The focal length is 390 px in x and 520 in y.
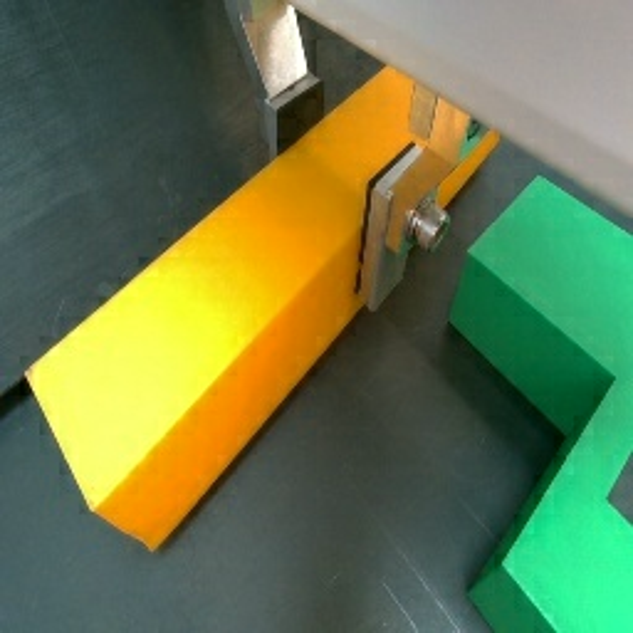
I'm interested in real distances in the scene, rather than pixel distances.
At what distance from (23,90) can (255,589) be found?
152mm

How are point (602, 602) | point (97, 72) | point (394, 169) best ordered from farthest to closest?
1. point (97, 72)
2. point (394, 169)
3. point (602, 602)

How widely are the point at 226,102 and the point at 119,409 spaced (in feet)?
0.391

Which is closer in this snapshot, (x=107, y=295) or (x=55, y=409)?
(x=55, y=409)

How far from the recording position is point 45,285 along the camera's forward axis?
14.3 cm

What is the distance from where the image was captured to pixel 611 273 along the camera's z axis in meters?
0.123

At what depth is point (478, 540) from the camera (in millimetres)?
117

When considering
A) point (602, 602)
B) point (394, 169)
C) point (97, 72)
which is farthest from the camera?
point (97, 72)

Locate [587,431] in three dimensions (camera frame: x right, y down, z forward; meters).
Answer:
(0.072, 0.022, 0.099)

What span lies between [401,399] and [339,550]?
45 mm

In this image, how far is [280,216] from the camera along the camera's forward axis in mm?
120

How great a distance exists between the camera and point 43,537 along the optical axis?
12.4cm

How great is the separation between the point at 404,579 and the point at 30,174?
6.47 inches

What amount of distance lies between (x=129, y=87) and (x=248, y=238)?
0.274 ft

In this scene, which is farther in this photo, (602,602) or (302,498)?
(302,498)

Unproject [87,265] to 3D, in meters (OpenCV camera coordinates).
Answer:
(-0.086, -0.016, 0.150)

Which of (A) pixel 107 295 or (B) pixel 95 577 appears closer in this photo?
(B) pixel 95 577

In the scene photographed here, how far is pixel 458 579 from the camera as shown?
11.2 cm

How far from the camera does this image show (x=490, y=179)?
0.193 m

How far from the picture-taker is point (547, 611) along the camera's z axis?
0.269 ft

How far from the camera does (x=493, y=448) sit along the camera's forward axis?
0.426 ft

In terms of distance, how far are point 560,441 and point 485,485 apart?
1.17 inches

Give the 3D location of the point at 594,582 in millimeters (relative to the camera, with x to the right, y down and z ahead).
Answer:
(62, 43, 84)
